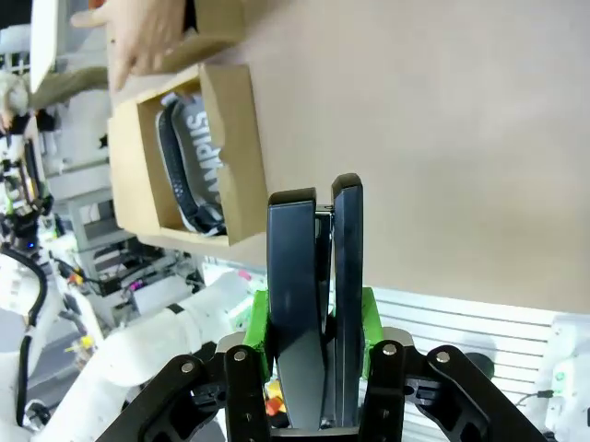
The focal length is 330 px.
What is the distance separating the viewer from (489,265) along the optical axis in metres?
0.320

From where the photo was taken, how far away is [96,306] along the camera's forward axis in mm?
2008

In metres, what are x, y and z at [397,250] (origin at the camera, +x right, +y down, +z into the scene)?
(0.121, 0.027, 0.387)

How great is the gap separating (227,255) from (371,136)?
13.61 inches

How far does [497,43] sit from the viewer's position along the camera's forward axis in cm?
24.8

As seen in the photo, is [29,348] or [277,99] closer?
[277,99]

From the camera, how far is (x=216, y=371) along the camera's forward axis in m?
0.101

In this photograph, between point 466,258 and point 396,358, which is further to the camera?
point 466,258

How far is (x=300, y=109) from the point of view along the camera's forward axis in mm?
409

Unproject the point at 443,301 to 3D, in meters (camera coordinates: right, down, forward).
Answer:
(0.247, 0.124, 0.514)

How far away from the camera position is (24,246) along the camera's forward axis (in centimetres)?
56.9

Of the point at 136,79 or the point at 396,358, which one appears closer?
the point at 396,358

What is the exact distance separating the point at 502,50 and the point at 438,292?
0.276 metres

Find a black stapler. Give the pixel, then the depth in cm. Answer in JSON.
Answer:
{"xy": [313, 295], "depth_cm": 11.8}

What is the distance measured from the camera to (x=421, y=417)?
1.948 feet

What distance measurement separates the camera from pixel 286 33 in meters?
0.385

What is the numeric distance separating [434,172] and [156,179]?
43.3 cm

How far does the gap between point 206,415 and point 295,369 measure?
0.043 metres
